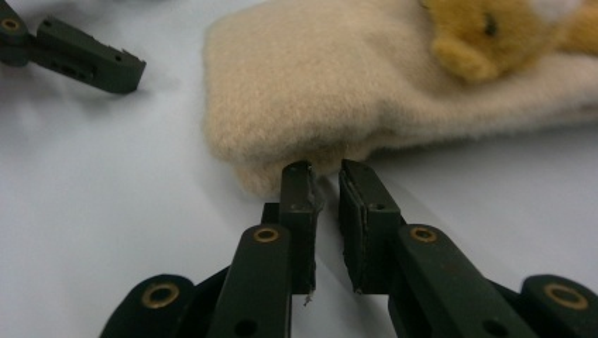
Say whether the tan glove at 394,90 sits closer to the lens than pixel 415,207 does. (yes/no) yes
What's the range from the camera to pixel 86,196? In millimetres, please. Estimated at 131 mm.
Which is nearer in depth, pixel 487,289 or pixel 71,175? Pixel 487,289, by the look of it.
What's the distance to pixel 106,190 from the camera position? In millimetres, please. The camera is 132 mm from pixel 106,190.
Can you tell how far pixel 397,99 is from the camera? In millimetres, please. About 82 mm.
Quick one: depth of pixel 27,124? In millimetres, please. Approximately 155 mm.
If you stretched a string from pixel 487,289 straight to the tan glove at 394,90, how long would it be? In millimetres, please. They're about 52 mm apart.
